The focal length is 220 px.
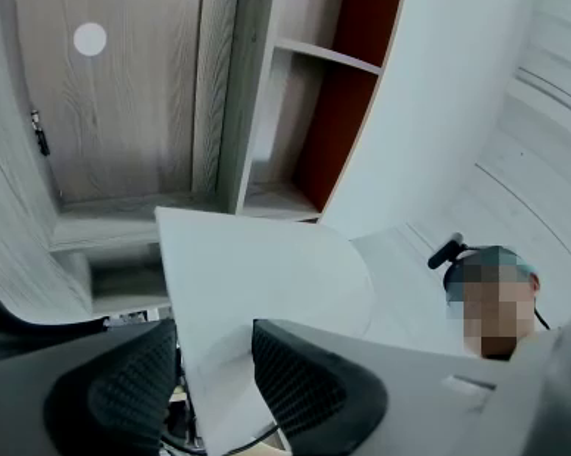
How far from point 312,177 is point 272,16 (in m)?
0.344

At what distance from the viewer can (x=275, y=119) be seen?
1.430 ft

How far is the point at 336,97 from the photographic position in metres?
0.414

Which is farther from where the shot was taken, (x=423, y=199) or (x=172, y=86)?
(x=423, y=199)

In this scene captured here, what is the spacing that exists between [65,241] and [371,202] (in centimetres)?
94.5

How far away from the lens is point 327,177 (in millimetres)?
474

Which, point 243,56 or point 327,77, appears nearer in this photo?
point 243,56

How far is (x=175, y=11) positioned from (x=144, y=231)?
0.358m

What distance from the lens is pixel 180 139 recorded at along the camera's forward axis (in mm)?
353

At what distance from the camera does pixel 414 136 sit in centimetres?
73.2

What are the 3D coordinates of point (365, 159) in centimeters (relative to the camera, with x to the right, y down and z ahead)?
(25.1, -20.4, 67.9)

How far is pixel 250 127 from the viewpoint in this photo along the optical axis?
281 millimetres

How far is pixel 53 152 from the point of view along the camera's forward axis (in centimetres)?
23.0

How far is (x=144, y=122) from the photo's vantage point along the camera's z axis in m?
0.299

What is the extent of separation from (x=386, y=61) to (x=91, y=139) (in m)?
0.513

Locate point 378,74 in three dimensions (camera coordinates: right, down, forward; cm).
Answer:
(16.7, -24.5, 32.6)

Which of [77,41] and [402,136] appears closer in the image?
[77,41]

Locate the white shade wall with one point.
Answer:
(243, 283)
